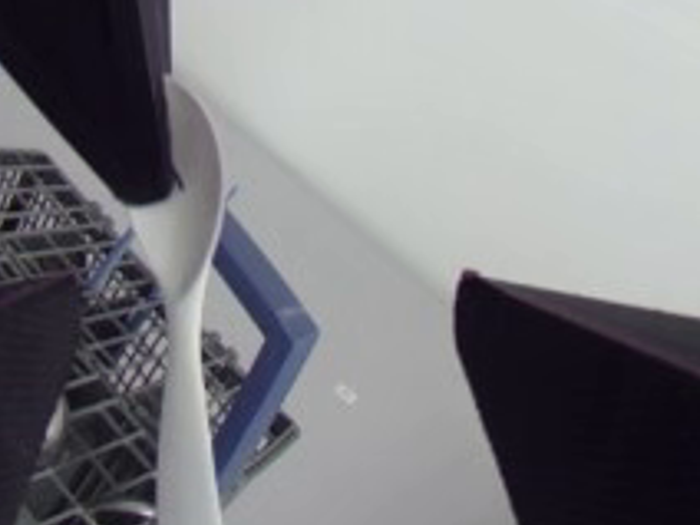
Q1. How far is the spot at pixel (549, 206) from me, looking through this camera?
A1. Depth: 78.5 cm.

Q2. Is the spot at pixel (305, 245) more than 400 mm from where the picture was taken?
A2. yes

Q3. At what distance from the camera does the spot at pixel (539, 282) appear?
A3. It's roughly 80.5 cm from the lens.

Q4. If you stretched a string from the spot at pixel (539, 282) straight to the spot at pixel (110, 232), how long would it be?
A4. Looks like 54.1 cm.

